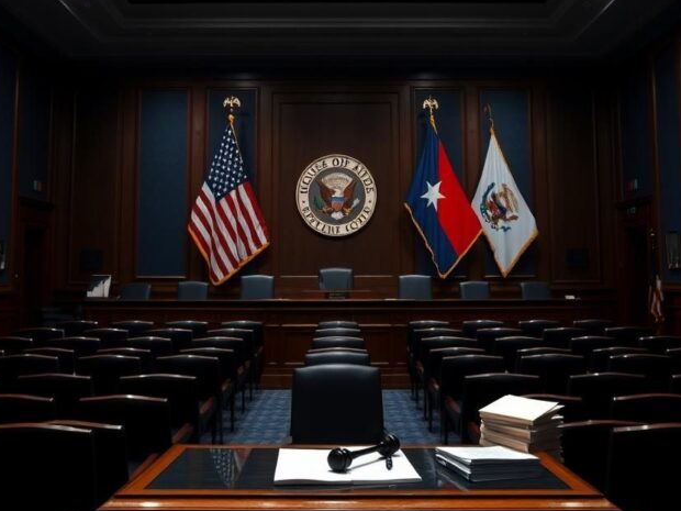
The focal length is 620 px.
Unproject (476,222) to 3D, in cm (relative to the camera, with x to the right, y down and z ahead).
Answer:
(217, -53, 1000)

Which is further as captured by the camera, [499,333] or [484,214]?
[484,214]

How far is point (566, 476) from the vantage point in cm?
171

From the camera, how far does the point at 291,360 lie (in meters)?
7.34

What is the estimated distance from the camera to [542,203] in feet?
34.0

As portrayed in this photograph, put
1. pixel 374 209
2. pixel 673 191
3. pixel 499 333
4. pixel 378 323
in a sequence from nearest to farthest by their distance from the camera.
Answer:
pixel 499 333, pixel 378 323, pixel 673 191, pixel 374 209

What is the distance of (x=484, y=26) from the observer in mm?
9477

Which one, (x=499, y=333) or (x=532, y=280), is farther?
(x=532, y=280)

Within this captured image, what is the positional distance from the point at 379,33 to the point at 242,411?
6.35 metres

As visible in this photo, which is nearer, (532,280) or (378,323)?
(378,323)

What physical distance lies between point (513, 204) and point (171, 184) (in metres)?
5.63

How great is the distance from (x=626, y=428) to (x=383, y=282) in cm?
827

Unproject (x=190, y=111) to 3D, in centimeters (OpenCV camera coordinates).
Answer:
(-251, -241, 1035)

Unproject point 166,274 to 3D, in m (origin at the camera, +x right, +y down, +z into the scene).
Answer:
(-2.84, 0.30, 10.18)

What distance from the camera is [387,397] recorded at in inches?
264

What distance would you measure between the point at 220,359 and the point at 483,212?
6.67 m

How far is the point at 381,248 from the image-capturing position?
33.6 ft

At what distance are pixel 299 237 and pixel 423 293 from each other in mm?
2289

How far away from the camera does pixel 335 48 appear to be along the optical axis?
32.7 feet

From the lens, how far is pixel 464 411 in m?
3.36

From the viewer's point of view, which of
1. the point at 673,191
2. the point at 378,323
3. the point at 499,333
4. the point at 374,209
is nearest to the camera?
the point at 499,333

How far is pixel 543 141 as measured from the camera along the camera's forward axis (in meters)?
10.4

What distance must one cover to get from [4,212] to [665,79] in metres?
9.55
